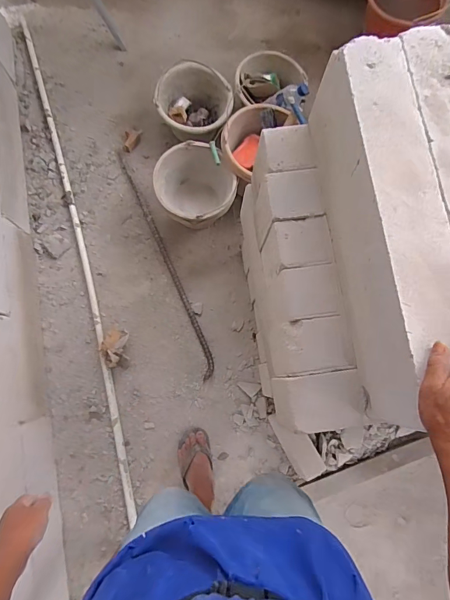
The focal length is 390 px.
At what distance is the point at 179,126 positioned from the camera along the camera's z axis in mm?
1260

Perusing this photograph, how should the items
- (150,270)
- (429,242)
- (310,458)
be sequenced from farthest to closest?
(150,270) > (310,458) > (429,242)

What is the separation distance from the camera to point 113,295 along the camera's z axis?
1.313m

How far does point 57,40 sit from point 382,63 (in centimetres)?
137.5

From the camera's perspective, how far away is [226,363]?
4.249ft

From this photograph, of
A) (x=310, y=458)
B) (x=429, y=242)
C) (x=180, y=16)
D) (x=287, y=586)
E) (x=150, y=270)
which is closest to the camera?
(x=287, y=586)

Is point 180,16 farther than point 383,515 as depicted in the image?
Yes

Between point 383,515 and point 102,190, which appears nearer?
point 383,515

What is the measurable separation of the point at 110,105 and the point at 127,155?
0.227 metres

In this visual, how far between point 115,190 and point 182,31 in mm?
700

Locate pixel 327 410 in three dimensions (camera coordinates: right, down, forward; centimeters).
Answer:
(18.2, 19.5, 68.6)

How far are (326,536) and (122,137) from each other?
1346mm

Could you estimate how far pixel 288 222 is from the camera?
746mm

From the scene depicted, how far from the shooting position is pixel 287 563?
41.7 cm

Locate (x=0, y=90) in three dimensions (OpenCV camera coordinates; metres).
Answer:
(-0.730, -0.681, 1.260)

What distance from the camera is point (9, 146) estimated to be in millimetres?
1261

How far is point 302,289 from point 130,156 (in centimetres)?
93.8

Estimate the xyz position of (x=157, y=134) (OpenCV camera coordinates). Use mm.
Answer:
(-254, -625, 1462)

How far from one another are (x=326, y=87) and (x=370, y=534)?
1.242m

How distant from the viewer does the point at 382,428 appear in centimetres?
123.4

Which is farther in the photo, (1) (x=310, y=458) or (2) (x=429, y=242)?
(1) (x=310, y=458)

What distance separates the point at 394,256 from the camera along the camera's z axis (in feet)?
1.748

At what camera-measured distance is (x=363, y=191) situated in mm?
582
